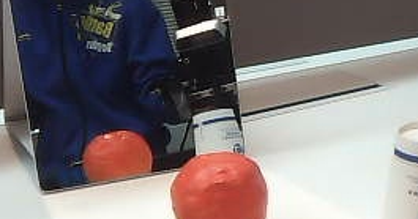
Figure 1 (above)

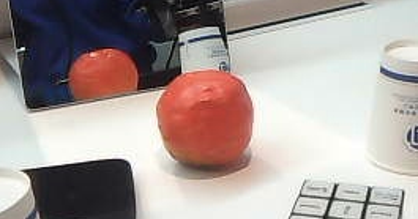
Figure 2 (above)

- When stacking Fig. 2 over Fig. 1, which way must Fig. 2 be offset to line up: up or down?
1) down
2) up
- 1
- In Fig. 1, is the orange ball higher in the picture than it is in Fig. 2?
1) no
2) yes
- 1
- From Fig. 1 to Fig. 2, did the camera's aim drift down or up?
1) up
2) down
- 2
